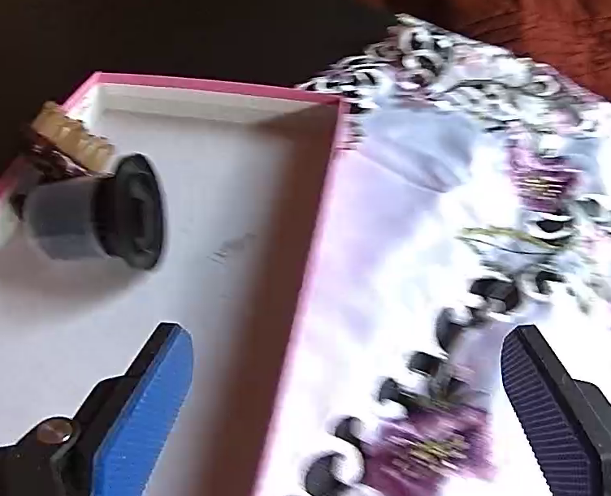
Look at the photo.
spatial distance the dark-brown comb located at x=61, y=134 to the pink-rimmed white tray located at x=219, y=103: 11.8 cm.
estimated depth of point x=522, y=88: 36.5 cm.
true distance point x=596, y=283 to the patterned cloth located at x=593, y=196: 7.8 cm.
